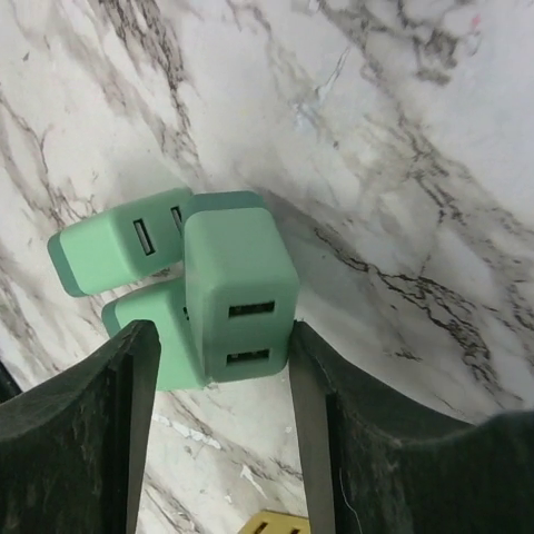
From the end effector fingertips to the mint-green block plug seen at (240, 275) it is 31 millimeters.
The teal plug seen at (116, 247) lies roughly 44 millimeters from the fingertips.
